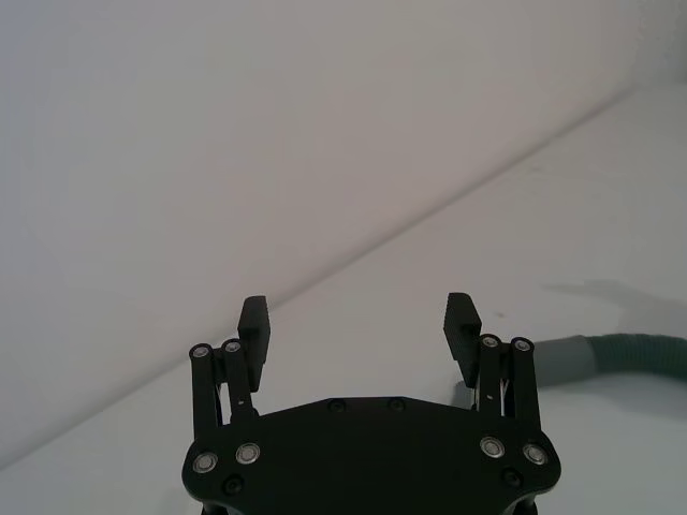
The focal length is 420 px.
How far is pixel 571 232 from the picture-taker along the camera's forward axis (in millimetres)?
403

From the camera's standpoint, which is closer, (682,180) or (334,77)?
(334,77)

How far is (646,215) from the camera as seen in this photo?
0.413 m

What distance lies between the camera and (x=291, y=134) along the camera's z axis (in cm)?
32.3

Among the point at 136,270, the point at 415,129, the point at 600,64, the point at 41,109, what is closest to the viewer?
the point at 41,109

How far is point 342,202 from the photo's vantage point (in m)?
0.381

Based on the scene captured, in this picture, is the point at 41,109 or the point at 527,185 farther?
the point at 527,185

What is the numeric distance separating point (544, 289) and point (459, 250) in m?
0.085

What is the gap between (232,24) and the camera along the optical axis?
0.267 metres

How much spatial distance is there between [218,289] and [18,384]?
0.459 feet

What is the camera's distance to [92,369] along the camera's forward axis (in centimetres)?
29.3

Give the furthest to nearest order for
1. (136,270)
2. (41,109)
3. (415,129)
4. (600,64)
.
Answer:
(600,64)
(415,129)
(136,270)
(41,109)

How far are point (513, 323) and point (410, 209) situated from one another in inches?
6.81

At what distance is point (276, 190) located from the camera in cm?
33.4

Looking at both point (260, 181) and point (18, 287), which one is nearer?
point (18, 287)

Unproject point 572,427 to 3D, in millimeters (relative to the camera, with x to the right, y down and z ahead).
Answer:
(129, 94, 234)

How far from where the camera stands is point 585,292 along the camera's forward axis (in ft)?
1.082

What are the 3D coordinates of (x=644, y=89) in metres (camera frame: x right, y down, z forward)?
(0.467, -0.263, 0.646)

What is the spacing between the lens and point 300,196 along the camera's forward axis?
1.147 ft

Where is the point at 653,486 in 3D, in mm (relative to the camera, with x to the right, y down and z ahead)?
(152, 111, 204)

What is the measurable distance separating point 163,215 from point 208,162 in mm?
47

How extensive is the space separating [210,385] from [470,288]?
264 mm

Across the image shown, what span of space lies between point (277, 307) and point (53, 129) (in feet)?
0.643
